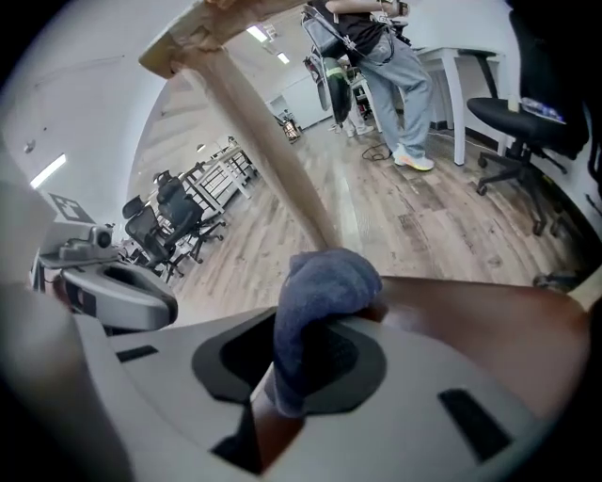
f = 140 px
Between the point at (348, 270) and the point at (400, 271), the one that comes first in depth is the point at (348, 270).
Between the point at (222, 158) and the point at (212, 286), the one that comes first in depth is the point at (212, 286).
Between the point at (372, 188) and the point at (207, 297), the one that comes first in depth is the point at (372, 188).
